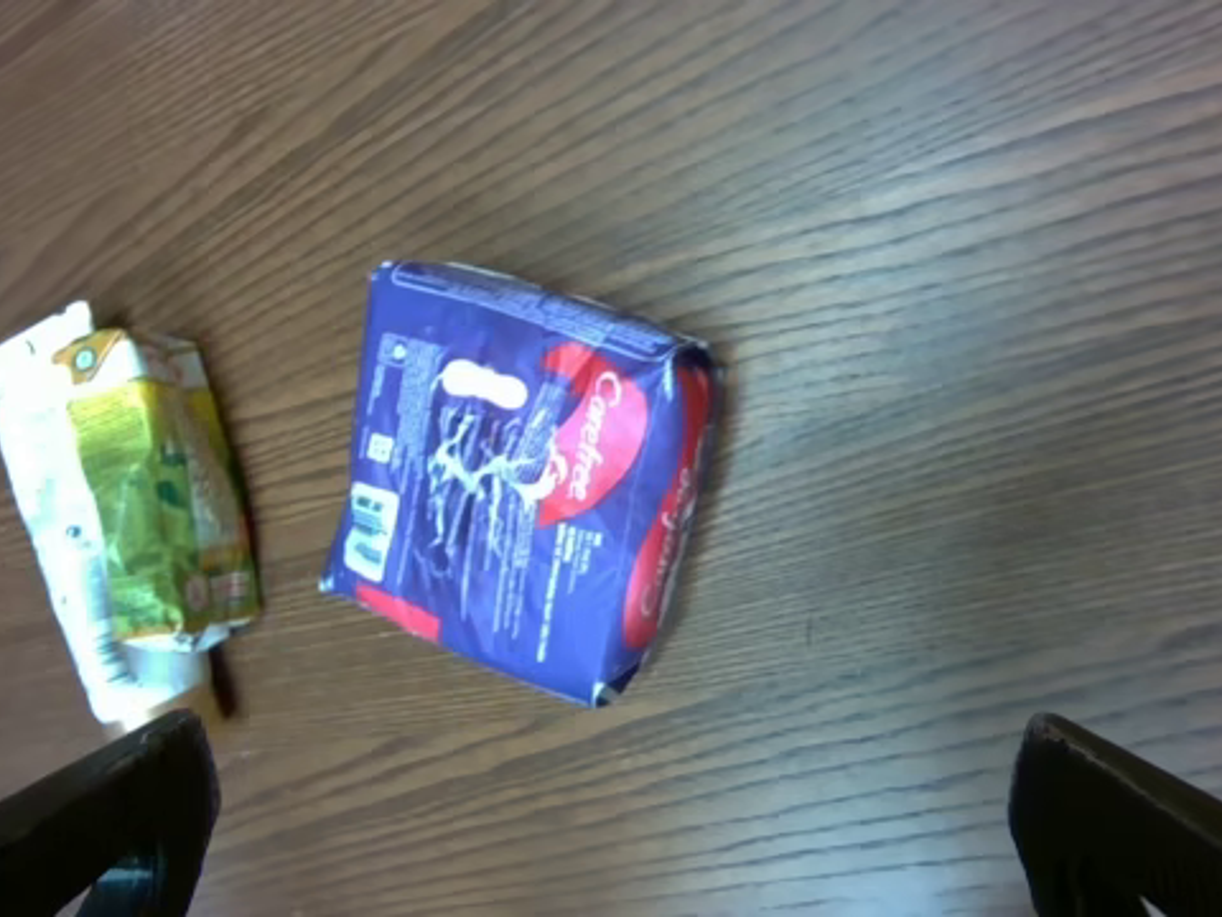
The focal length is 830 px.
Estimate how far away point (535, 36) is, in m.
0.31
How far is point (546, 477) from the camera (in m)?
0.26
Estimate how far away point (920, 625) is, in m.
0.29
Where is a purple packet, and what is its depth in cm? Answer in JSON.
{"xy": [533, 398], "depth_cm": 26.3}
